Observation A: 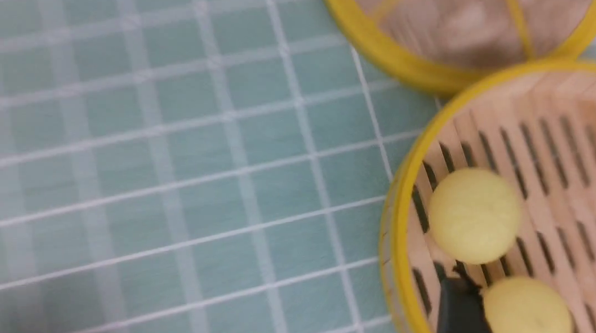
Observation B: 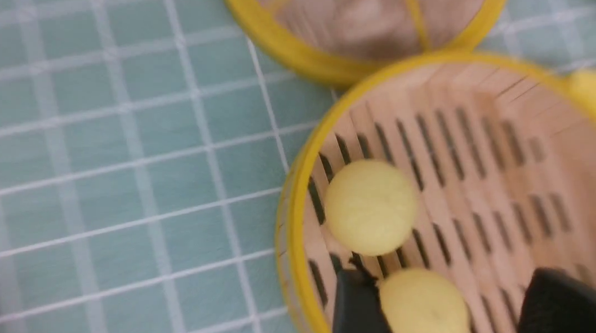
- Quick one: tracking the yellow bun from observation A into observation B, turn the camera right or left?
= left
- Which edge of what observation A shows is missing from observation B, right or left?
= left
